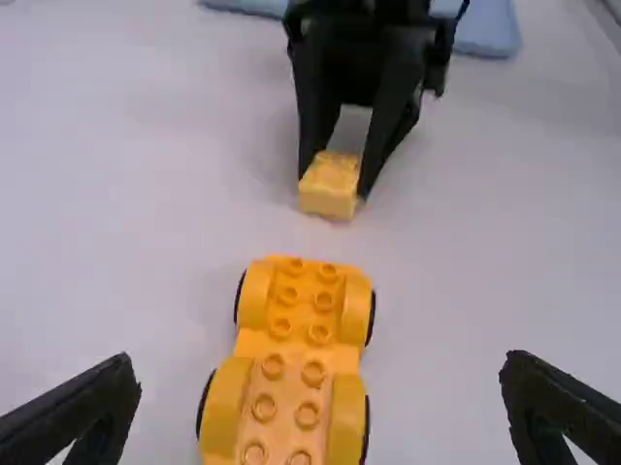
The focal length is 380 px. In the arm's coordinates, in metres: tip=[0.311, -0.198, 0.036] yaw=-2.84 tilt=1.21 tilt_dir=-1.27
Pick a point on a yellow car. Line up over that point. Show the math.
Yellow car: pixel (285, 402)
Going straight down, the gripper lands at: (318, 431)
Gap right in the image: about -0.012 m
Gap up in the image: about 0.010 m
Image right, in the arm's axes = (cos(yaw), sin(yaw)) = (cos(-2.84), sin(-2.84)) = (-0.955, -0.297)
Image up, in the arm's axes = (-sin(yaw), cos(yaw)) = (0.297, -0.955)
Move = gap right * image right + gap up * image up = -0.012 * (-0.955, -0.297) + 0.010 * (0.297, -0.955) = (0.014, -0.006) m
New position = tip + move = (0.311, -0.198) + (0.014, -0.006) = (0.325, -0.204) m
Length of the move = sqrt(0.014^2 + (-0.006)^2) = 0.015 m
Lined up already (within 0.02 m)? 0.015 < 0.02, so yes
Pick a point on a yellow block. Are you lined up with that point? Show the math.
Yellow block: pixel (326, 188)
Going straight down, the gripper lands at: (318, 431)
Gap right in the image: about 0.004 m
Gap up in the image: about 0.129 m
Image right, in the arm's axes = (cos(yaw), sin(yaw)) = (cos(-2.84), sin(-2.84)) = (-0.955, -0.297)
Image up, in the arm's axes = (-sin(yaw), cos(yaw)) = (0.297, -0.955)
Move = gap right * image right + gap up * image up = 0.004 * (-0.955, -0.297) + 0.129 * (0.297, -0.955) = (0.034, -0.124) m
New position = tip + move = (0.311, -0.198) + (0.034, -0.124) = (0.345, -0.322) m
Length of the move = sqrt(0.034^2 + (-0.124)^2) = 0.129 m
Lined up (within 0.02 m)? 0.129 >= 0.02, so no
